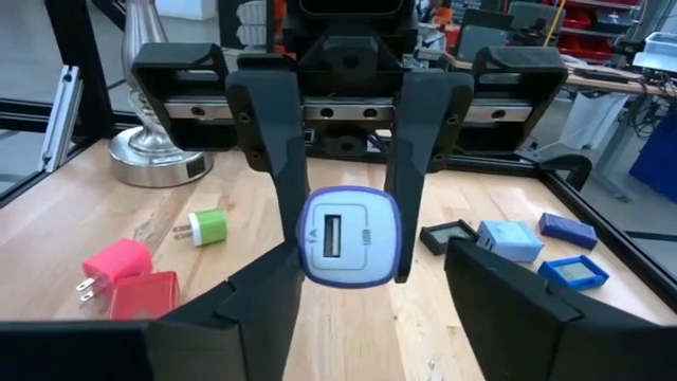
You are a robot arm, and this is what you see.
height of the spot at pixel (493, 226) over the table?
around 2.6 centimetres
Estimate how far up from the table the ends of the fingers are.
around 17.4 centimetres
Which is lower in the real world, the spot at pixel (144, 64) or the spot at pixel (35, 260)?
the spot at pixel (35, 260)
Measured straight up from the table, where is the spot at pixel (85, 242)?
around 0.0 centimetres
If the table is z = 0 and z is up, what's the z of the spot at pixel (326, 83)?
around 20.4 centimetres
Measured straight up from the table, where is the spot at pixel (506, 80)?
around 21.4 centimetres
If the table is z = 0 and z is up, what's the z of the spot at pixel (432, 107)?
around 20.6 centimetres
